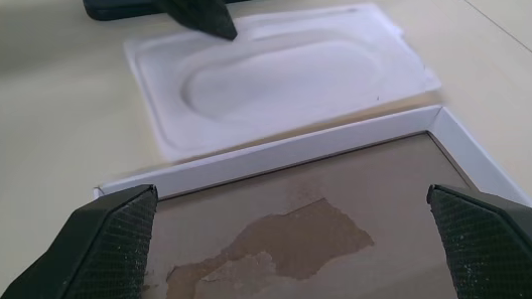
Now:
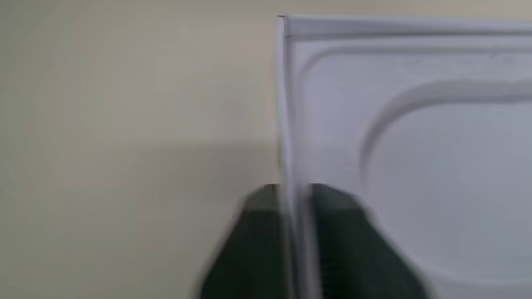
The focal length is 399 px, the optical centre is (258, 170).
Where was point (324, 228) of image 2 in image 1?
on the gripper
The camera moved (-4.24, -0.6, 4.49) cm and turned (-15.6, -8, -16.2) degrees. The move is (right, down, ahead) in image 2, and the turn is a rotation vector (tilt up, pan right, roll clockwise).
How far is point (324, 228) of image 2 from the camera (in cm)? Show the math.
In image 1: it moves with the camera, so can't triangulate
Depth ≈ 7.5 cm
